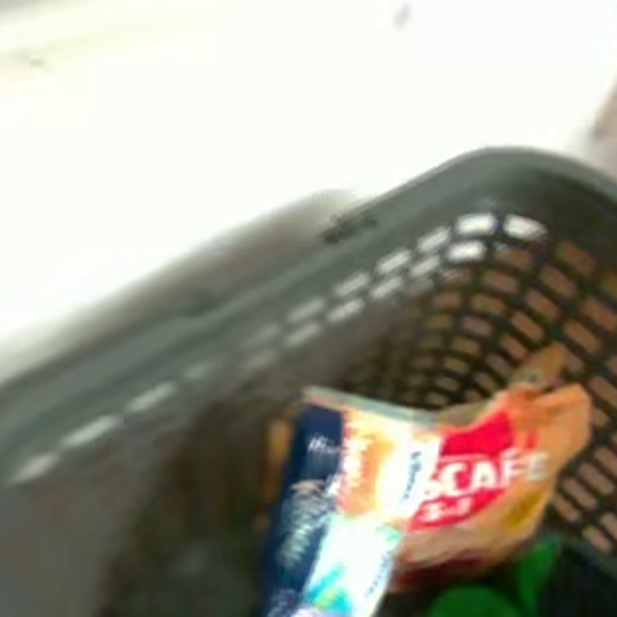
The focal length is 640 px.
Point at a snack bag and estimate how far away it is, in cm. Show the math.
Location: (364, 448)
Edges: (268, 544), (390, 574)
Size in pixels = √((390 − 268)² + (574 − 544)²) = 126 px
Real size ≈ 7.2 cm
Distance from the camera = focal length × real size / size in pixels = 640 × 7.2 / 126 = 36.6 cm
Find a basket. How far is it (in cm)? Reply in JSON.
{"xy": [93, 502], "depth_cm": 37.5}
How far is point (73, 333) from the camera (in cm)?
45.9
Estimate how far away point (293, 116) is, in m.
0.424
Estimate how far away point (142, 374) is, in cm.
32.3
